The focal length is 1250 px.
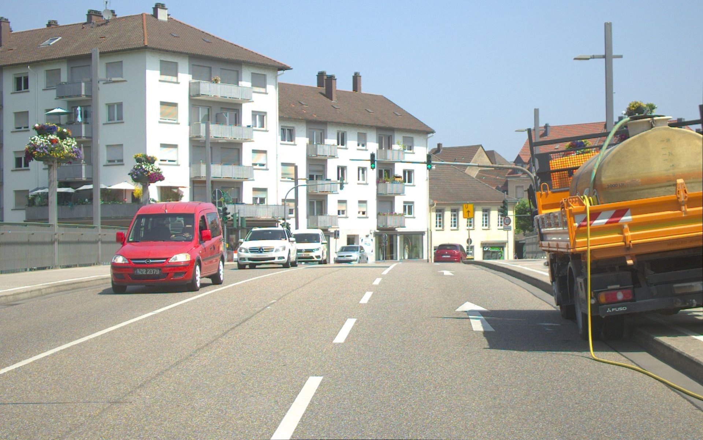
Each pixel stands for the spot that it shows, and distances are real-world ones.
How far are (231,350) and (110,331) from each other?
2.88m

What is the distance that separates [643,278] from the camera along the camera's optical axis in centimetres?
1358

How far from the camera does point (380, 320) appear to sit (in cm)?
1677

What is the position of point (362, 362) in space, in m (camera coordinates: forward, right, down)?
(12.10, 0.13, 1.40)

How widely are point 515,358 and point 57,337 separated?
5646mm

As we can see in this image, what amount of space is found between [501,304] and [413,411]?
10.7 metres

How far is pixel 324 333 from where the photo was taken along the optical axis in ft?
49.2

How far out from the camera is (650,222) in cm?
1267

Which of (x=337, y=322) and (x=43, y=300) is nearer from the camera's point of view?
(x=337, y=322)

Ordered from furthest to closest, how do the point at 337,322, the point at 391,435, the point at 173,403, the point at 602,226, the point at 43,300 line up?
the point at 43,300
the point at 337,322
the point at 602,226
the point at 173,403
the point at 391,435

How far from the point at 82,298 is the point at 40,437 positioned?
1481cm

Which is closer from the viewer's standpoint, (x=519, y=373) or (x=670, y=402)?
(x=670, y=402)

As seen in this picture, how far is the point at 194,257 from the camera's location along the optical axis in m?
23.9

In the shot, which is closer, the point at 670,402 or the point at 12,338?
the point at 670,402

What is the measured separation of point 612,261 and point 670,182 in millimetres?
1020

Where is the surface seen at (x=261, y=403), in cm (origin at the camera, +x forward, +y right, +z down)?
(962, -67, 143)

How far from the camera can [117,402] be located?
31.4 feet

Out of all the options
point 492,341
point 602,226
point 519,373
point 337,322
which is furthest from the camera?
point 337,322

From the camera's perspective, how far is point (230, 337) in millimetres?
14352

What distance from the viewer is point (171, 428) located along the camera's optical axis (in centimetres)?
849

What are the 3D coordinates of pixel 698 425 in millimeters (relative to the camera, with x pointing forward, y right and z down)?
(8669, 2411, 1440)

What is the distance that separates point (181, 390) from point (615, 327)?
5762mm

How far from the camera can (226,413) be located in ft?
29.7
